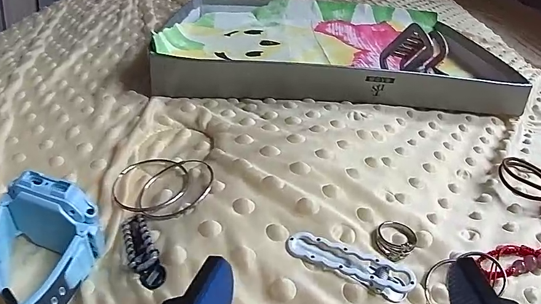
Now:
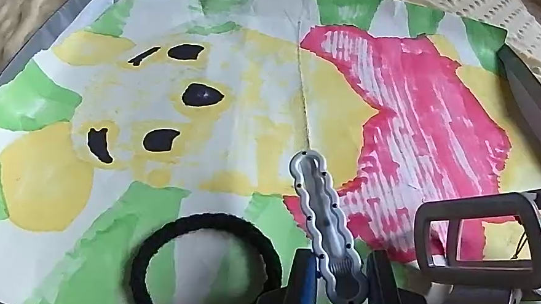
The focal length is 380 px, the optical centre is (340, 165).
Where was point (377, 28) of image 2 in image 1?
[356, 20]
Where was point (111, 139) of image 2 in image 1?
[228, 54]
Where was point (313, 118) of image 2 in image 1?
[327, 51]
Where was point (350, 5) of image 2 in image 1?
[338, 9]
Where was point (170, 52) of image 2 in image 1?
[245, 32]
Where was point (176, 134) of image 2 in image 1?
[261, 52]
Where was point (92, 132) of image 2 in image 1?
[217, 53]
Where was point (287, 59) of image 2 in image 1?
[308, 34]
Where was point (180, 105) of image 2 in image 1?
[259, 46]
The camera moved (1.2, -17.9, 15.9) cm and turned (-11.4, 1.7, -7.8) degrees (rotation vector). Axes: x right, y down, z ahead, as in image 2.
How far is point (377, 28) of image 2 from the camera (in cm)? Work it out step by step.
Match in image 1: (356, 20)
Lens distortion: too large to triangulate
Estimated depth: about 28.5 cm
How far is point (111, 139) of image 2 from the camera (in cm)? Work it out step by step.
Match in image 1: (228, 54)
Lens distortion: too large to triangulate
Estimated depth: about 16.2 cm
